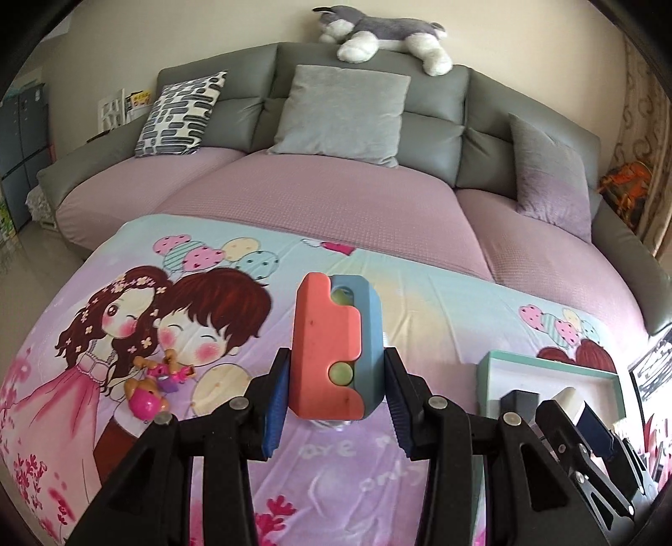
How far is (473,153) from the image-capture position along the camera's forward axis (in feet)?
2.428

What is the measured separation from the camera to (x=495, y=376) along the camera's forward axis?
24.3 cm

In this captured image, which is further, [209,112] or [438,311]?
[209,112]

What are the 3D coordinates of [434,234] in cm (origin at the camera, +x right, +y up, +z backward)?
(19.4, 10.6, -47.0)

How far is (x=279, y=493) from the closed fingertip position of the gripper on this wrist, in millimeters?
140

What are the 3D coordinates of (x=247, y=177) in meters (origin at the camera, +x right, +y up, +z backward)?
(-0.221, 0.283, -0.580)

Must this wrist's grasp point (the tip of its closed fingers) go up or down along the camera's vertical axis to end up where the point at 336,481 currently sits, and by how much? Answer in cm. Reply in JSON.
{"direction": "down", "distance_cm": 12.5}

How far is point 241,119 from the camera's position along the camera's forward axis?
817 millimetres

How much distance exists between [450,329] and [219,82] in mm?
1140

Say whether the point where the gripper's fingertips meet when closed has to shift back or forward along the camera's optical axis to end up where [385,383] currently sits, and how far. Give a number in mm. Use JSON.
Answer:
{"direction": "back", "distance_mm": 23}

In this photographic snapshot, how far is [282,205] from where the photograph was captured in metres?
0.487

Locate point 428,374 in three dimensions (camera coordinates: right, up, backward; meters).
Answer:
(0.098, -0.089, -0.249)

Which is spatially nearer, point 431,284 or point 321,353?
point 321,353

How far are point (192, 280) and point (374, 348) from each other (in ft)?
0.924

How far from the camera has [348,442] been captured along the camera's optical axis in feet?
0.648

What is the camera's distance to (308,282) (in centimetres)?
12.4

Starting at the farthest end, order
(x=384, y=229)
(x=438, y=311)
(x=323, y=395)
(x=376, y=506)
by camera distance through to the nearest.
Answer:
(x=384, y=229), (x=438, y=311), (x=376, y=506), (x=323, y=395)

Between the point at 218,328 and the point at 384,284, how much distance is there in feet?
0.700

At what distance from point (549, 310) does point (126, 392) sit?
59.0 centimetres

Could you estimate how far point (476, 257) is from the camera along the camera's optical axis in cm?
45.8

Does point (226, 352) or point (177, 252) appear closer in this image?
point (226, 352)

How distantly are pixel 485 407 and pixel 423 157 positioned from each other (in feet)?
2.668

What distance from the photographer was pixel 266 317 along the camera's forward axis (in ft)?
0.920

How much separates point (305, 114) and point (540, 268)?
76.7cm

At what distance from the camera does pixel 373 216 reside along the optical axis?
19.02 inches

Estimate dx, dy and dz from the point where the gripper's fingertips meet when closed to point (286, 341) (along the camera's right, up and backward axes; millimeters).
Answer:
(-50, -19, -131)

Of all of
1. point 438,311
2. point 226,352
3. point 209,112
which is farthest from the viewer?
point 209,112
